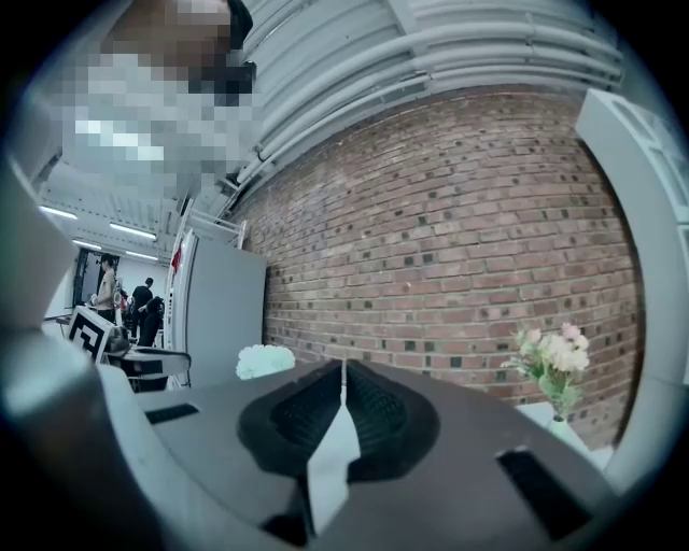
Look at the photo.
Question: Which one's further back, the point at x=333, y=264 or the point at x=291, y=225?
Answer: the point at x=291, y=225

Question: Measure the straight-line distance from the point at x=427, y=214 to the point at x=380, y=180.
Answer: approximately 34.8 cm

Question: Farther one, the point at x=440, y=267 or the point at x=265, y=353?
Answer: the point at x=440, y=267

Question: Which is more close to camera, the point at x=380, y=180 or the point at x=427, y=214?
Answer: the point at x=427, y=214

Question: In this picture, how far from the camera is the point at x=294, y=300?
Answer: approximately 99.7 cm

